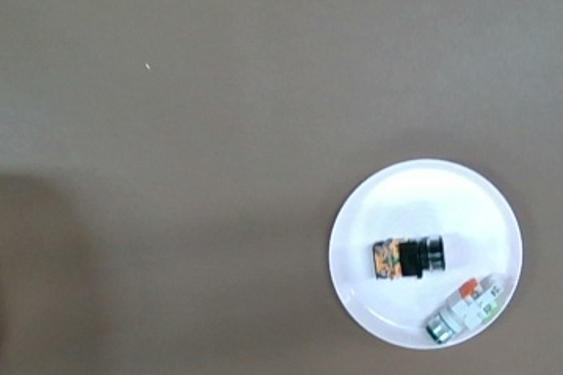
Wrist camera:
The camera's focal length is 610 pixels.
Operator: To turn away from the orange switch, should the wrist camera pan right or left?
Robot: left
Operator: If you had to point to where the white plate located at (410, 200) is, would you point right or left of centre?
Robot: right
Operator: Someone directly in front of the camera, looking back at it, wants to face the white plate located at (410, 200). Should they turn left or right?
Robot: left
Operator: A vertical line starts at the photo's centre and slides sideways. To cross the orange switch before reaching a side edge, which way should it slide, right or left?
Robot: right
